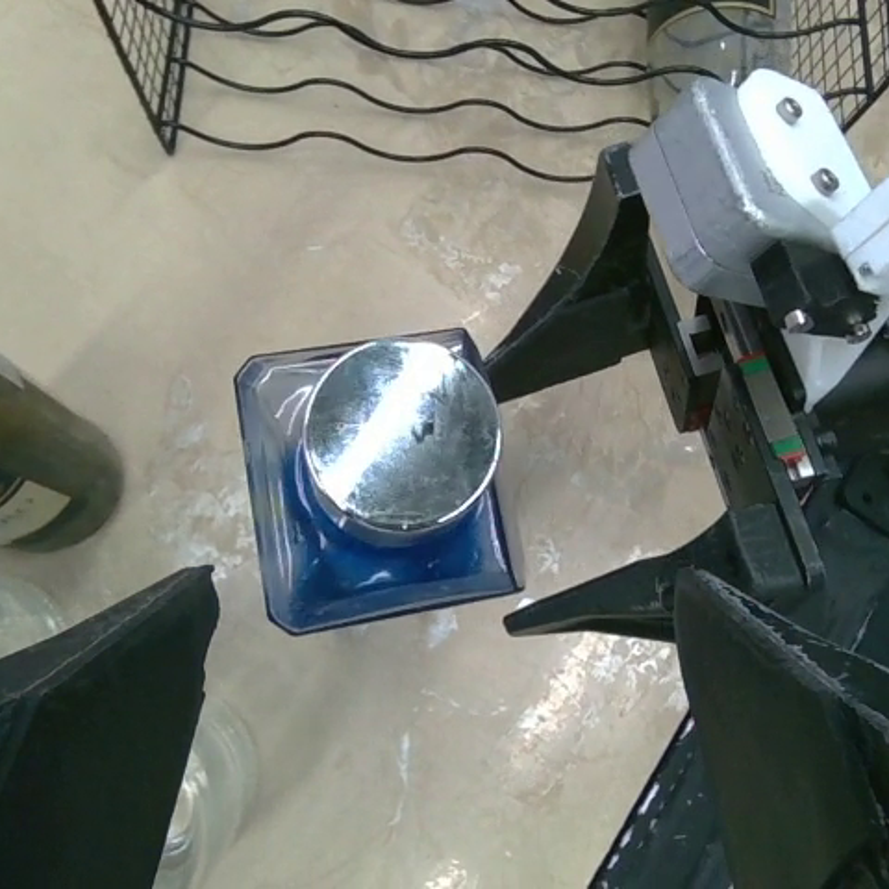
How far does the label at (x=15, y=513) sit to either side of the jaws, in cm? 17.9 to the left
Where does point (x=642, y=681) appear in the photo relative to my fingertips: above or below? below
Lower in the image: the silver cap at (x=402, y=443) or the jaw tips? the jaw tips
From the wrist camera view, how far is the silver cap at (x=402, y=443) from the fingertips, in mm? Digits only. 31
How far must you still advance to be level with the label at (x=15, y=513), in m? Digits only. 0.111
